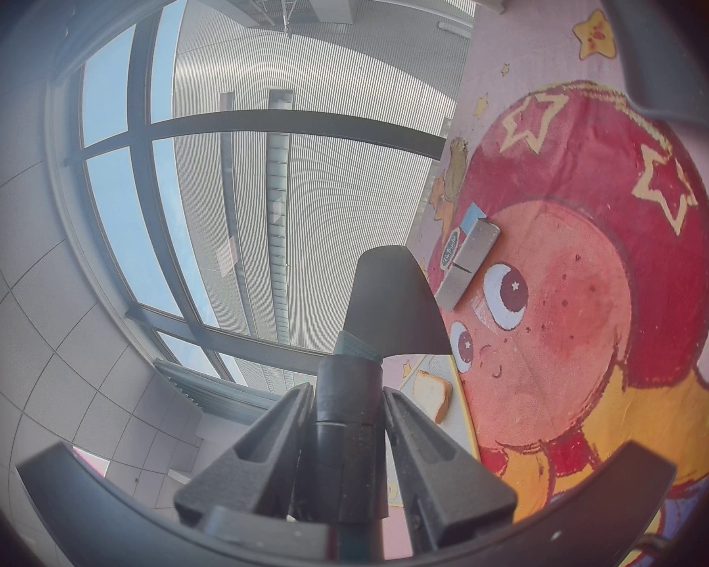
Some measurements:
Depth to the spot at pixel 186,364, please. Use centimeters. 199.7 cm.
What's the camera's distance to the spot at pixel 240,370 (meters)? 1.917 m.
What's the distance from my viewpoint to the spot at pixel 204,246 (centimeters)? 103.3 cm.
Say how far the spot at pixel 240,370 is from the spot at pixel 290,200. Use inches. 75.0 in.
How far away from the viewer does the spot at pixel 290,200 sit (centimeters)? 87.1 cm.
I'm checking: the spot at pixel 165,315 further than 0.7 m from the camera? Yes.
